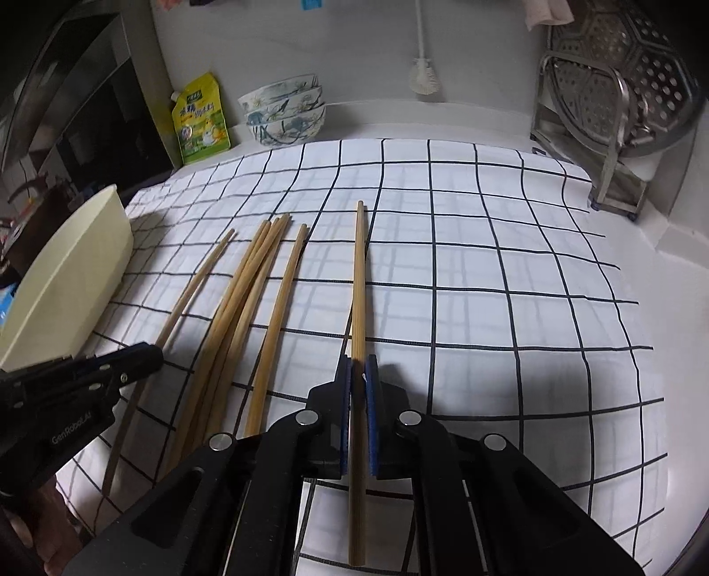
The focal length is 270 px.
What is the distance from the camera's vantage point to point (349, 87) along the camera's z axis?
338mm

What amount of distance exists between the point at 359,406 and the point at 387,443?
0.05 metres

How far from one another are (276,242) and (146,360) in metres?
0.13

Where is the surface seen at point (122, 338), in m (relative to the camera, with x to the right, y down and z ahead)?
(-0.198, 0.031, 0.166)

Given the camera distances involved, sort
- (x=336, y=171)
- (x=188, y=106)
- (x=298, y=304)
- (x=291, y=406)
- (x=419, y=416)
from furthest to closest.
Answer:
(x=188, y=106) → (x=336, y=171) → (x=298, y=304) → (x=291, y=406) → (x=419, y=416)

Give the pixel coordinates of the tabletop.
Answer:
(691,310)

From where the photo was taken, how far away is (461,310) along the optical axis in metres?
0.15

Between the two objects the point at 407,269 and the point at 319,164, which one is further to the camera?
the point at 319,164

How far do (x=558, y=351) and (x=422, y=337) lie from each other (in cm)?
8.2

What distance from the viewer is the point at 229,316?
0.16 meters

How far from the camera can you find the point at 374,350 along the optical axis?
0.14m

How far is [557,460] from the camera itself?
8.8cm

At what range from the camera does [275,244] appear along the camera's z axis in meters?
0.20

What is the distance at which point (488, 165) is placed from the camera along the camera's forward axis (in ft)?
0.71

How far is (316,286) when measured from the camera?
0.17 m

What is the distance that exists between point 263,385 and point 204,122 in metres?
0.52

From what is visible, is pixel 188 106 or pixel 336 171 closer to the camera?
pixel 336 171

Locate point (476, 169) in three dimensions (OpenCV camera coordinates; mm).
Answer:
(116, -129, 223)
